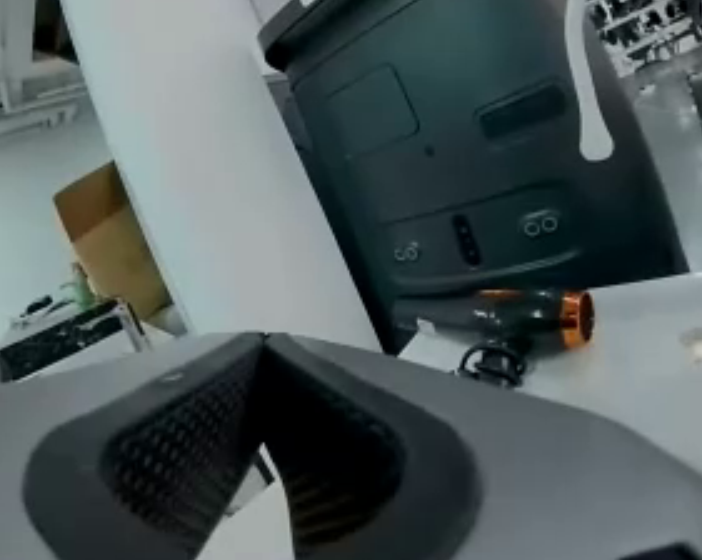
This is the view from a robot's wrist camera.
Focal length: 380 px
Looking at this photo, what's the depth of the hair dryer seen at [535, 316]? Report lengths in centimeters. Digits only. -> 38.6
Where along the depth axis is the spot at [433, 118], counting from the camera? Report lengths in centimeters. Digits only. -> 54.7
What's the distance to the spot at [618, 81] from the camera position? Report lengths in centimeters. Digits only. -> 47.2
Work out how far the spot at [505, 283] is from the camera's viewpoint. Report lengths in centimeters. Digits only. -> 63.3
